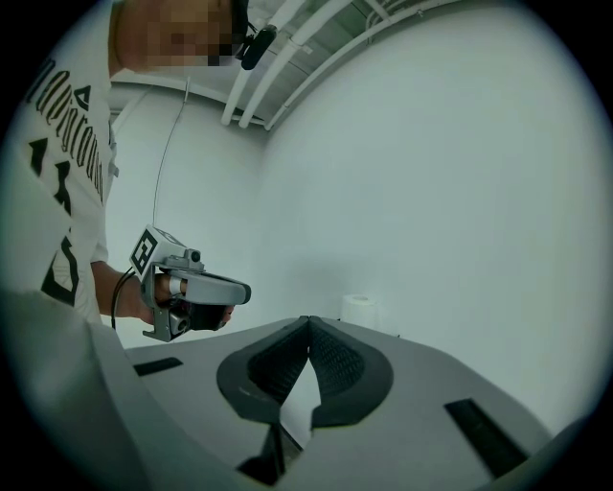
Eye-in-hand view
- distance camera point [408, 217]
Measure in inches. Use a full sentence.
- The distance between the lens and point [408, 217] is 12.7 inches.
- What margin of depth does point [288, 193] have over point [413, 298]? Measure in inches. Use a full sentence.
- Subtracting the depth of point [413, 298] from that of point [288, 193] gives 20.6 inches.
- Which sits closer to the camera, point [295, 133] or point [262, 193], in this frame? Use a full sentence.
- The nearer to the camera, of point [295, 133] and point [262, 193], is point [295, 133].
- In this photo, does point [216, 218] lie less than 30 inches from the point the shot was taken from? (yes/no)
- no
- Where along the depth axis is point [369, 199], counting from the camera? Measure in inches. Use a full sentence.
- From the lens, point [369, 199] is about 16.5 inches away.
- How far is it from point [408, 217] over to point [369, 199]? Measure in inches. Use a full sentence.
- In the real scene, point [408, 217] and point [369, 199] are separated by 5.3 inches, point to point.
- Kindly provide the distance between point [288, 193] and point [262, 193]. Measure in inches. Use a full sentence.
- In the real scene, point [288, 193] and point [262, 193] are separated by 16.7 inches, point to point.
